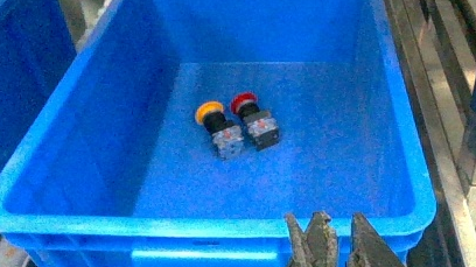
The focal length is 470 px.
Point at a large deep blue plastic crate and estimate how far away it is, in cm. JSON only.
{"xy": [116, 192], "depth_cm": 53.8}
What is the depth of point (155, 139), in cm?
62.5
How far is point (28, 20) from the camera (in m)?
0.62
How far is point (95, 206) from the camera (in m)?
0.48
